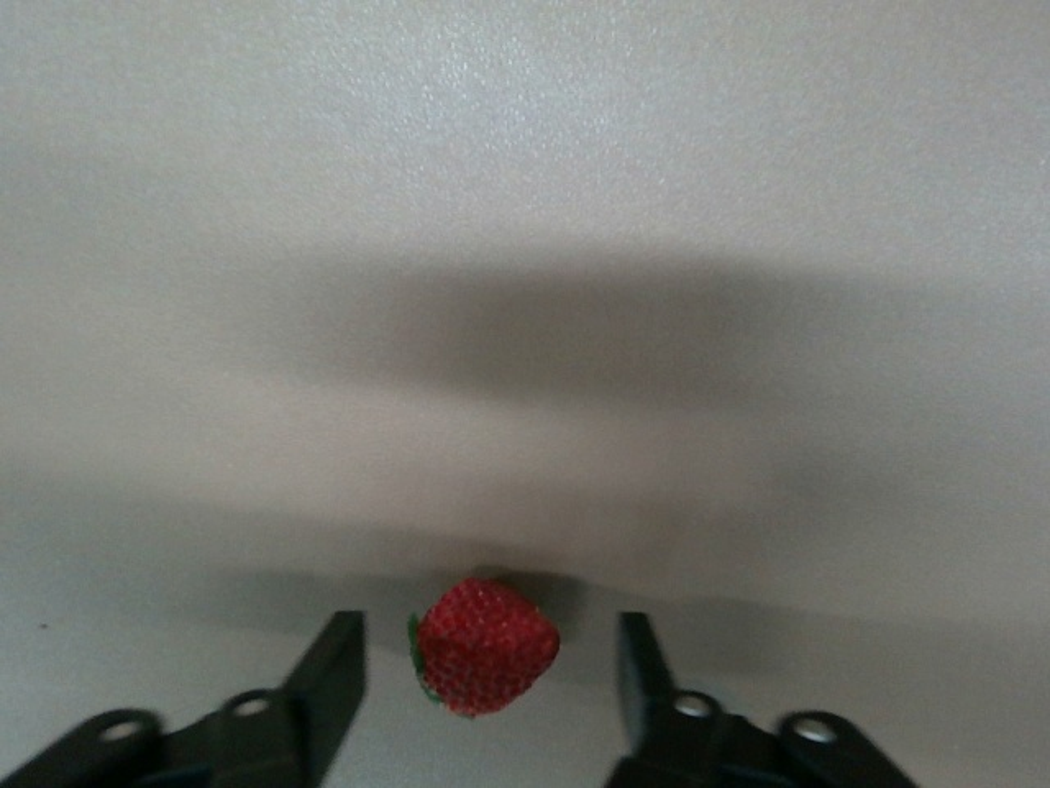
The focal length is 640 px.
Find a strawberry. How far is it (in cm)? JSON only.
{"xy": [483, 644], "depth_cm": 14.5}
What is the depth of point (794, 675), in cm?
17.0
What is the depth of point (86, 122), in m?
0.138
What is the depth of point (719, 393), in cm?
14.8
